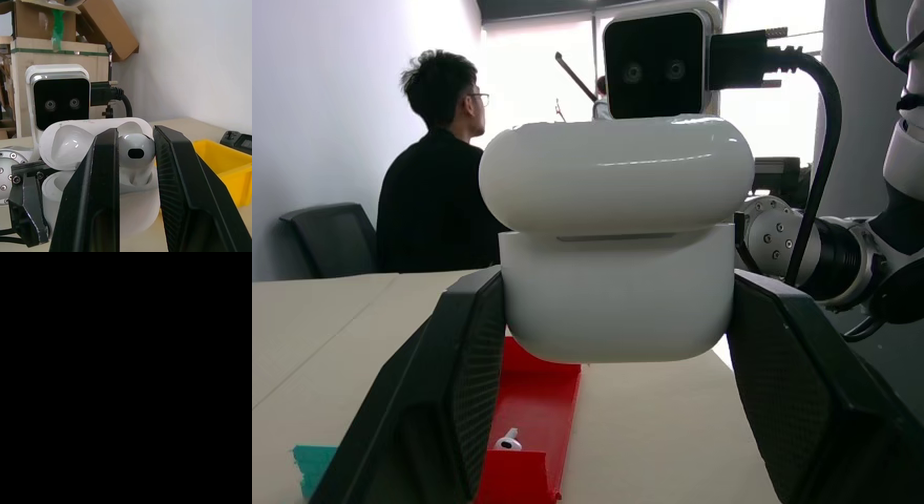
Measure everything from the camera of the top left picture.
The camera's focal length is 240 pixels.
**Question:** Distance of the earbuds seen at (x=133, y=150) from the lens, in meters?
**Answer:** 0.096 m

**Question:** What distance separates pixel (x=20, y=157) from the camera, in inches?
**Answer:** 8.8 in

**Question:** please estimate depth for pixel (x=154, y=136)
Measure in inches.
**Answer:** 3.9 in

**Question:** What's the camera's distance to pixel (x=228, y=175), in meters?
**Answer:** 0.334 m

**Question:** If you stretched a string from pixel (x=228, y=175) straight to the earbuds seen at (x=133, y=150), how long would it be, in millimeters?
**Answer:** 283 mm

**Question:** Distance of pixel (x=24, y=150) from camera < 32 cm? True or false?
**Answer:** True

